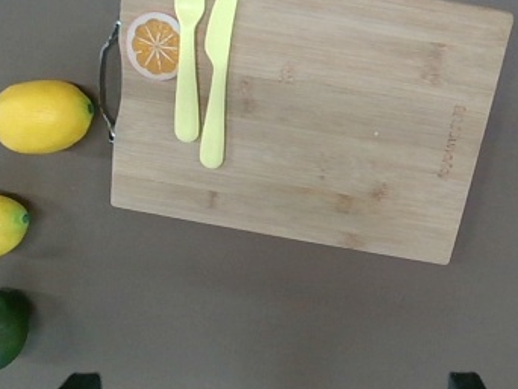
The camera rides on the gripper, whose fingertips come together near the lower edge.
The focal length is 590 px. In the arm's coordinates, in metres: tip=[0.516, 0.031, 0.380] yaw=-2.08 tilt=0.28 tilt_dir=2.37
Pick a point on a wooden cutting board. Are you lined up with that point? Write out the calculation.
Wooden cutting board: pixel (361, 88)
Where the gripper would land: (332, 87)
Offset right in the picture ≈ 0.025 m
Offset up in the picture ≈ -0.002 m
Picture right, in the arm's axes = (cos(yaw), sin(yaw)) = (cos(-2.08), sin(-2.08)) = (-0.487, -0.873)
Picture up, in the arm's axes = (-sin(yaw), cos(yaw)) = (0.873, -0.487)
Move = offset right × picture right + offset up × picture up = 0.025 × (-0.487, -0.873) + (-0.002) × (0.873, -0.487) = (-0.014, -0.021) m
New position = tip + move = (0.516, 0.031) + (-0.014, -0.021) = (0.502, 0.010) m
Distance to move = √((-0.014)² + (-0.021)²) = 0.025 m
Lined up (within 0.02 m)? 0.025 ≥ 0.02, so no
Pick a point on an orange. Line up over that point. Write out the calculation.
Orange: pixel (152, 32)
Where the gripper would land: (332, 87)
Offset right in the picture ≈ -0.154 m
Offset up in the picture ≈ 0.049 m
Picture right, in the arm's axes = (cos(yaw), sin(yaw)) = (cos(-2.08), sin(-2.08)) = (-0.487, -0.873)
Picture up, in the arm's axes = (-sin(yaw), cos(yaw)) = (0.873, -0.487)
Move = offset right × picture right + offset up × picture up = -0.154 × (-0.487, -0.873) + 0.049 × (0.873, -0.487) = (0.118, 0.111) m
New position = tip + move = (0.516, 0.031) + (0.118, 0.111) = (0.634, 0.142) m
Distance to move = √(0.118² + 0.111²) = 0.162 m
Lined up before moving (within 0.02 m)? 0.162 ≥ 0.02, so no
